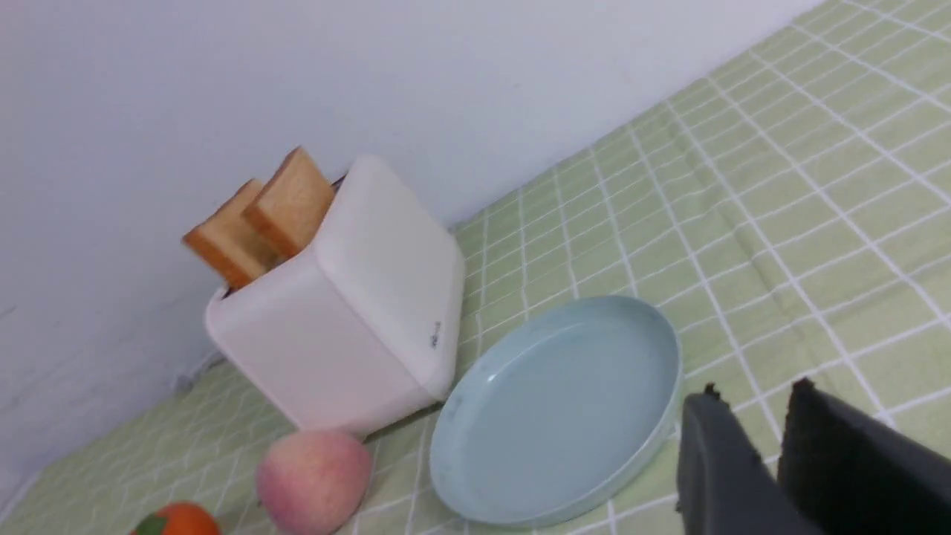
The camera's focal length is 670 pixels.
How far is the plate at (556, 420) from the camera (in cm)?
41.9
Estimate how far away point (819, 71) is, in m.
0.59
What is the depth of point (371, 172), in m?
0.59
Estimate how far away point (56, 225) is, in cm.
88.0
